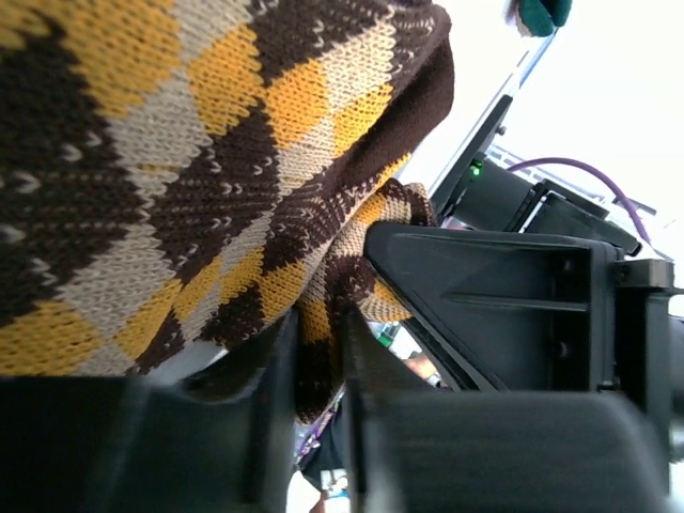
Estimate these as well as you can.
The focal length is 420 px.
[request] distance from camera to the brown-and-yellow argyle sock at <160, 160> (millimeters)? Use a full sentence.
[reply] The depth of the brown-and-yellow argyle sock at <160, 160> is 53 mm.
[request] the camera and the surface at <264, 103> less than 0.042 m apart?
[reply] No
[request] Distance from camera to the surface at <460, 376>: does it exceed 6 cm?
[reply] Yes
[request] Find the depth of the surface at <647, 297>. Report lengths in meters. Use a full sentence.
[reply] The surface at <647, 297> lies at roughly 0.134 m from the camera.
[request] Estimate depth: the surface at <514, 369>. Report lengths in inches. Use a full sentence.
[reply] The range from the camera to the surface at <514, 369> is 5.7 in.
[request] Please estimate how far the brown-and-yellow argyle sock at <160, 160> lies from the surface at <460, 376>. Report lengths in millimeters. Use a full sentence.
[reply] The surface at <460, 376> lies at a distance from the brown-and-yellow argyle sock at <160, 160> of about 135 mm.
